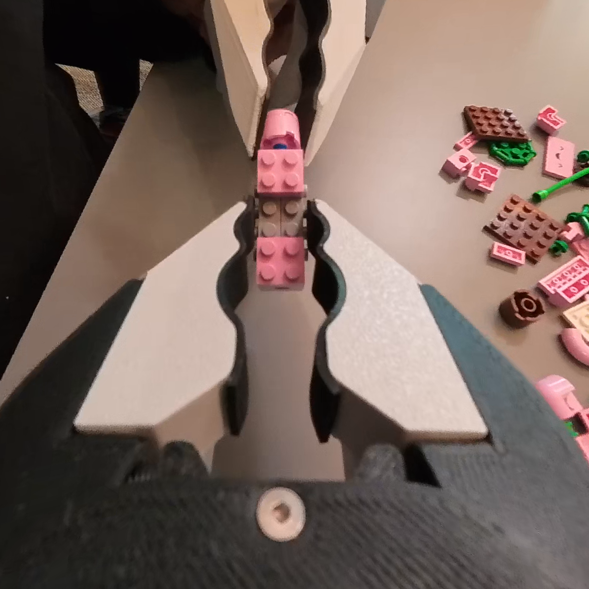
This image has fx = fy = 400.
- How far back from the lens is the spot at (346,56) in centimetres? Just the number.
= 15.3
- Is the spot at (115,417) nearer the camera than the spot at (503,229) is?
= yes
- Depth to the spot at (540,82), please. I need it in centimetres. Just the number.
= 27.6
